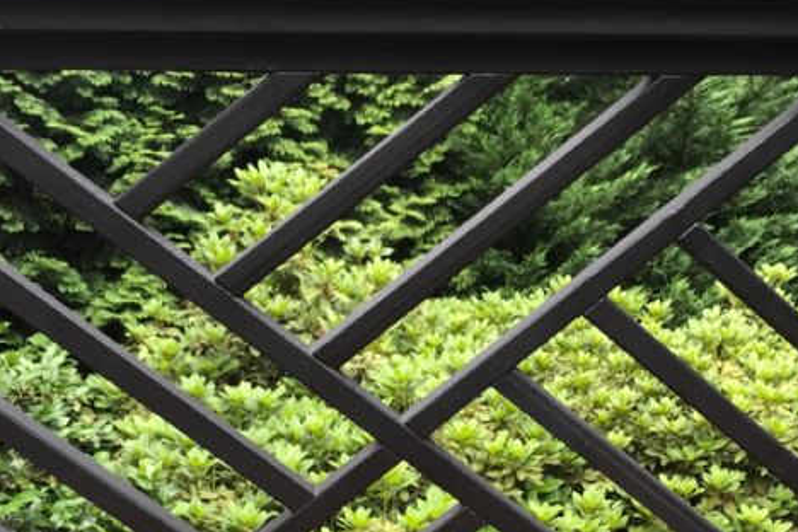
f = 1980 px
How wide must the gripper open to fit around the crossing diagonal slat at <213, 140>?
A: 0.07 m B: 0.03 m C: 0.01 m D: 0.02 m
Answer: B
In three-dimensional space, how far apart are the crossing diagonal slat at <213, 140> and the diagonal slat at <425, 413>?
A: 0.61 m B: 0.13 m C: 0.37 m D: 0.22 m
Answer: C
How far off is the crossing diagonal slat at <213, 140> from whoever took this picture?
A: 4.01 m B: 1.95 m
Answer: B
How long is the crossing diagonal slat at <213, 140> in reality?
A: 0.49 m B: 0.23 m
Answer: B
